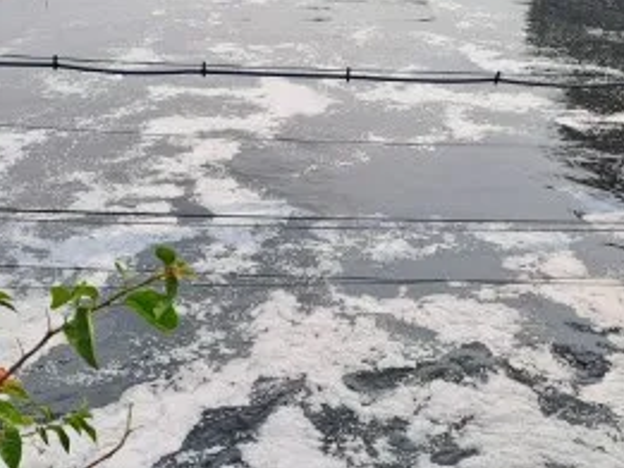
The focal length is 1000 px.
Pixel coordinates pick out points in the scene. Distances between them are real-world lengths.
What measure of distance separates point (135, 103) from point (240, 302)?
946cm

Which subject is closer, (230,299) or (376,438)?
(376,438)

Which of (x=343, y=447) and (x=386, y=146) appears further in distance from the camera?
(x=386, y=146)

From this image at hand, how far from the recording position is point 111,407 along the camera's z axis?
11501 millimetres

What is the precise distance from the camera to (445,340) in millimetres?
13030

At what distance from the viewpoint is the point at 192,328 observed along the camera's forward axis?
13212 mm

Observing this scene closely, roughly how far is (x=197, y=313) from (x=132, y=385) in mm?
1827

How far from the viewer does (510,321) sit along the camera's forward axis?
13.5 metres

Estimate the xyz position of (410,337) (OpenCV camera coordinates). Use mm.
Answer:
(1254, 1327, 13072)

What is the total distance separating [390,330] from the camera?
13.2 meters

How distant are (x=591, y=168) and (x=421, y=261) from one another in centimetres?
560

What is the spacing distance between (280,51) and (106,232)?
11.6m

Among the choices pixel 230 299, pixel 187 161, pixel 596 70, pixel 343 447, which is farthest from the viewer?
pixel 596 70

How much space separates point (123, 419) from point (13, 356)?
1.93m

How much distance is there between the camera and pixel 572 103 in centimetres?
2313

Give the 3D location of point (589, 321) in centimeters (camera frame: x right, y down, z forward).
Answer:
(367, 114, 1353)

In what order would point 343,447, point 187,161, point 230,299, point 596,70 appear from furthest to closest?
point 596,70, point 187,161, point 230,299, point 343,447

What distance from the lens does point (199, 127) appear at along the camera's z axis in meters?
20.6

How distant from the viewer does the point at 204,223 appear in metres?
16.1

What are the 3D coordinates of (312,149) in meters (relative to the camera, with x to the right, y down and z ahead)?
(-0.01, -1.67, 19.57)

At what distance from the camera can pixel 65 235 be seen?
15368 millimetres

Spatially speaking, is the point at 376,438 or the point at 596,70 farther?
the point at 596,70

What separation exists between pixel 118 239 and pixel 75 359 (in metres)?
3.07
